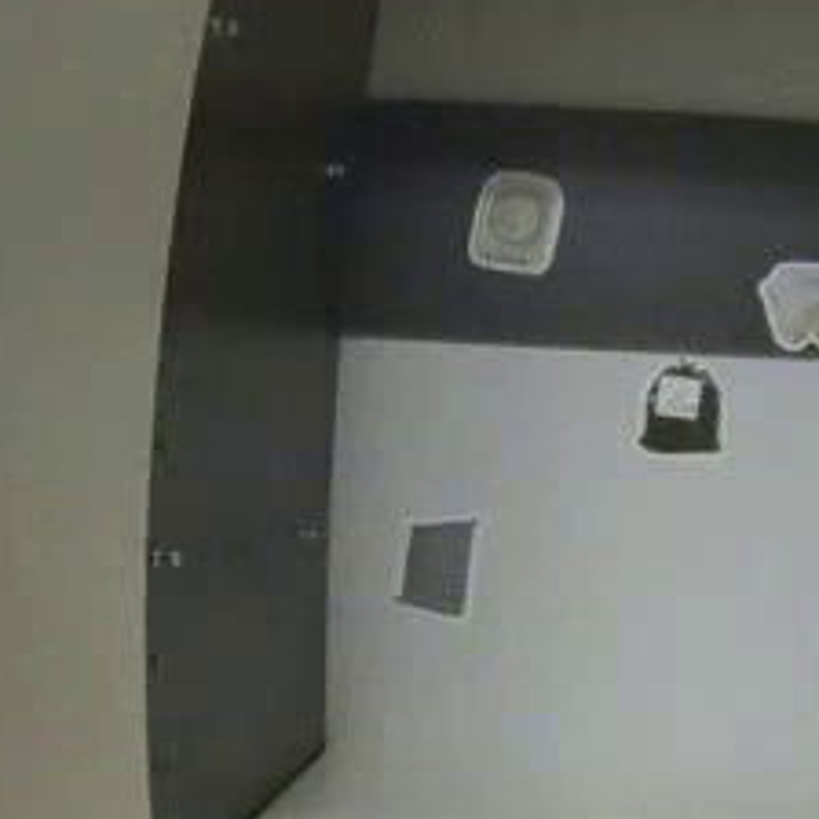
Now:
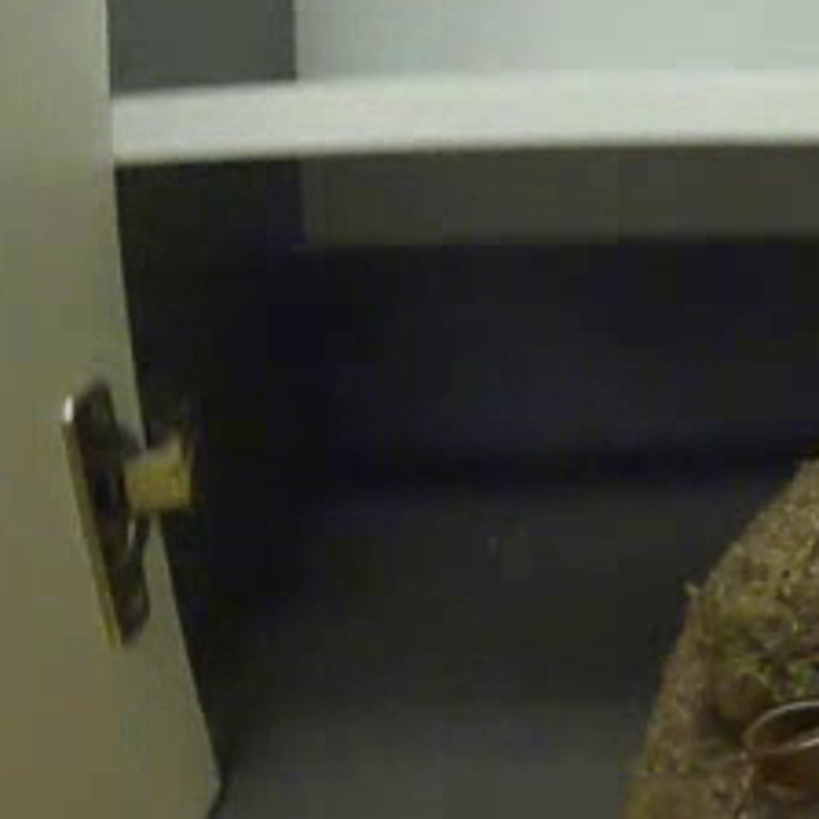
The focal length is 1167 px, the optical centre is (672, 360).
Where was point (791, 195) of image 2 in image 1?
out of view
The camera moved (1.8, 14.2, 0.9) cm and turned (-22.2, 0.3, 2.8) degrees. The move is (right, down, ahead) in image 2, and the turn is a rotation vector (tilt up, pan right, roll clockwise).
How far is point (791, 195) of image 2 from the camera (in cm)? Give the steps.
Same point in image 1: out of view, so can't triangulate
Depth ≈ 50.4 cm
